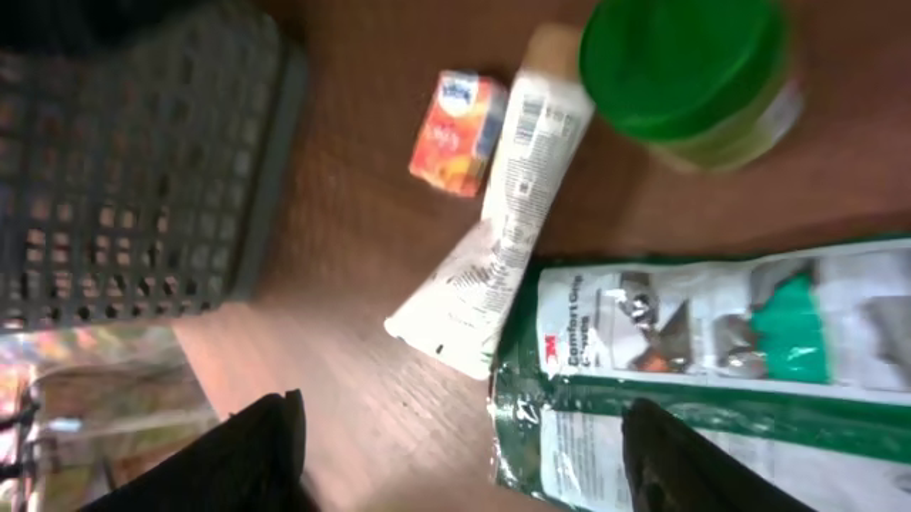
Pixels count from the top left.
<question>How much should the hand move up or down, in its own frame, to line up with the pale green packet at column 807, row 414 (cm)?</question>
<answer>6 cm down</answer>
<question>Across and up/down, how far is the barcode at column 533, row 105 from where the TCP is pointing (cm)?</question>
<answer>4 cm right / 4 cm up</answer>
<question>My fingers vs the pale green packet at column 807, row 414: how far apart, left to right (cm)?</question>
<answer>14 cm right</answer>
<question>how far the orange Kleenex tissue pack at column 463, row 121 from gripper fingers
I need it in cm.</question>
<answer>around 25 cm</answer>
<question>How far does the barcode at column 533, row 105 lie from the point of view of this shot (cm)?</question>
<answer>around 24 cm</answer>
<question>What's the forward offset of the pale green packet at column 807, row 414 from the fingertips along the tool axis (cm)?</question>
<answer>around 7 cm</answer>
